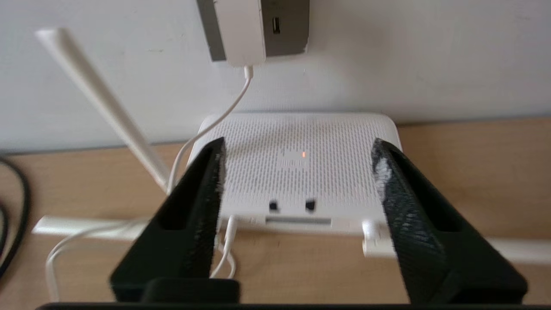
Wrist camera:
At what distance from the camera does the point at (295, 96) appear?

12.4 inches

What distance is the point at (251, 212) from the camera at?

10.2 inches

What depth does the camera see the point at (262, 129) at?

12.5 inches

